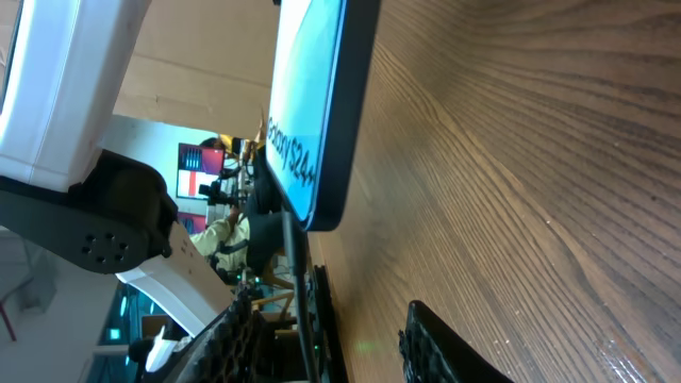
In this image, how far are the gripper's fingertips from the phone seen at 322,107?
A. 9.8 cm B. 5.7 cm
B
